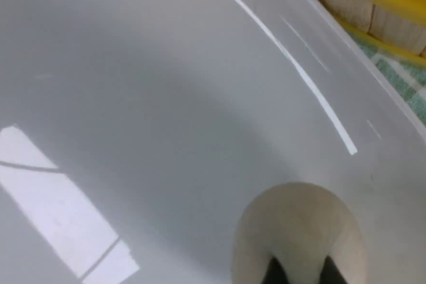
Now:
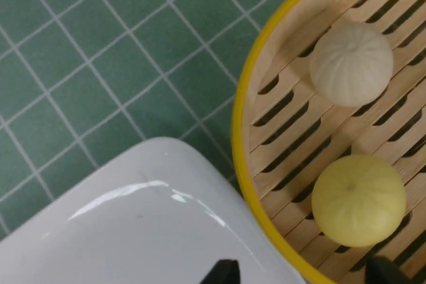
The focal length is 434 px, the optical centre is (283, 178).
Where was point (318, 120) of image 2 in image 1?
out of view
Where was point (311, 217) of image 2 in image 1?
out of view
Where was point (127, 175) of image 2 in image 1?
out of view
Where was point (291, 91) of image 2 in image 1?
out of view
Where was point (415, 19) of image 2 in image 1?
out of view
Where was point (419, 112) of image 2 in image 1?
out of view
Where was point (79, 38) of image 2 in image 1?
out of view
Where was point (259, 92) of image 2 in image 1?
out of view
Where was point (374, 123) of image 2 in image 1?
out of view
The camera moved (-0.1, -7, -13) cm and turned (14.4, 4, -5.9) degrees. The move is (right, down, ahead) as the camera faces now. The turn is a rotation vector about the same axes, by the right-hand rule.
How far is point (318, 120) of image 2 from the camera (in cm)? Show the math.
In image 1: out of view, so can't triangulate
Depth by eye ~ 29.8 cm
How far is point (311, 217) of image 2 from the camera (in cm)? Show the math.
In image 1: out of view, so can't triangulate
Depth by eye ~ 28.7 cm
